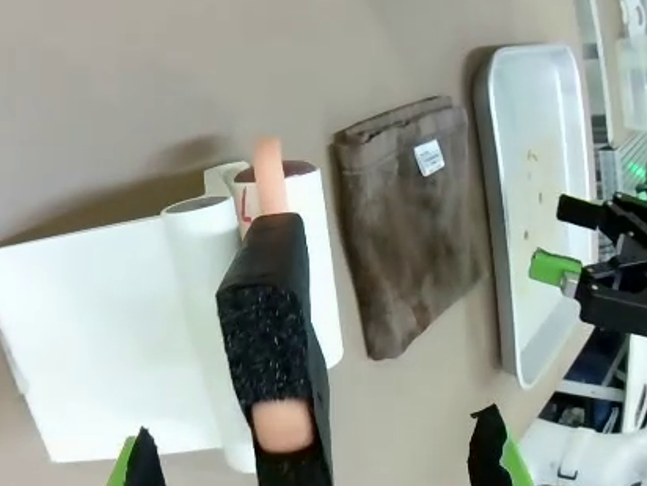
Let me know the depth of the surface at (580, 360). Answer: Roughly 208.9 centimeters.
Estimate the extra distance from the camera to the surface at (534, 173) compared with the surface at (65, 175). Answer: The surface at (534, 173) is farther by 39.9 centimeters.
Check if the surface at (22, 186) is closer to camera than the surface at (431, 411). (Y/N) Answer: Y
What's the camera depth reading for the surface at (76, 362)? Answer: The camera is 21.5 centimeters from the surface at (76, 362).
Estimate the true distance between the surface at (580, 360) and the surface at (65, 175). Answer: Roughly 223.4 centimeters.
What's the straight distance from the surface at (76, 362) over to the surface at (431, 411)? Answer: About 35.0 centimeters.
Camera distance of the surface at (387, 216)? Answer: The camera is 39.5 centimeters from the surface at (387, 216).
